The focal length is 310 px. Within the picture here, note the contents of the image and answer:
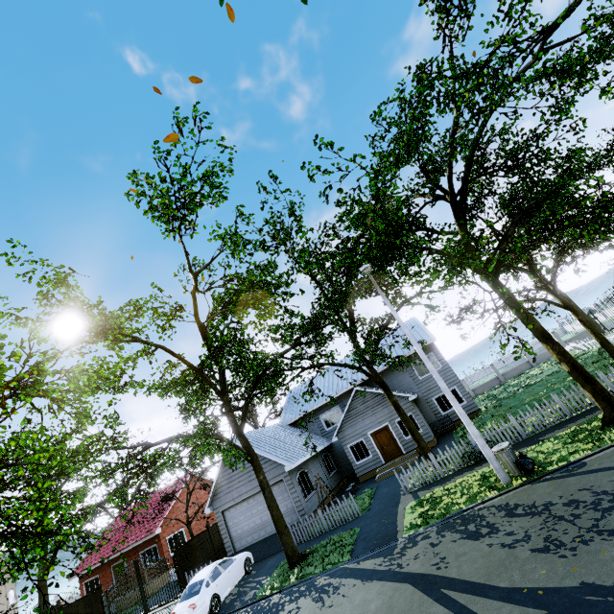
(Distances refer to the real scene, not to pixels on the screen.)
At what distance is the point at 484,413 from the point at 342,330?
45.5 ft

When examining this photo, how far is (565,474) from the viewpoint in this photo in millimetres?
9266

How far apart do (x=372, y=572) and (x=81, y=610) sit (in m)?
22.7

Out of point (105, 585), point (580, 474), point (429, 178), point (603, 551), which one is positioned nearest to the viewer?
point (603, 551)

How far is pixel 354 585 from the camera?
372 inches

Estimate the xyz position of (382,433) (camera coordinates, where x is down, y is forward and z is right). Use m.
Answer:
(9.07, 22.06, 5.41)

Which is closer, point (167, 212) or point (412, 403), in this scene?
point (167, 212)

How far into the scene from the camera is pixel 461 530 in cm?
929

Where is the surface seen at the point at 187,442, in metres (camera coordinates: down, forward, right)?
(5.29, 11.97, -4.66)

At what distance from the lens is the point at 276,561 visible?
50.1 feet

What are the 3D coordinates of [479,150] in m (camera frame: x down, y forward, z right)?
(-7.56, 14.80, 8.30)

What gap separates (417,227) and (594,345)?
69.6ft

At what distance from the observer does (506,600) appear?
19.6ft

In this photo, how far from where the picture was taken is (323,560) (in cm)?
1241

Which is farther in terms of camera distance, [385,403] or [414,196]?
[385,403]

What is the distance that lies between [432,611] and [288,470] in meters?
12.9

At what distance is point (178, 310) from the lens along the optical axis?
1708cm

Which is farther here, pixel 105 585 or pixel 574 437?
pixel 105 585

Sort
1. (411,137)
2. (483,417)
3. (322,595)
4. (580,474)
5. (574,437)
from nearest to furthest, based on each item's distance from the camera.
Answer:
(580,474) < (322,595) < (574,437) < (411,137) < (483,417)

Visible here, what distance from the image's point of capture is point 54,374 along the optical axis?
7.37 metres

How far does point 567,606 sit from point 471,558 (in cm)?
285

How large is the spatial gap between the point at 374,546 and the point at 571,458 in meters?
7.37

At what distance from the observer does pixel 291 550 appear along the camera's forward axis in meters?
13.4
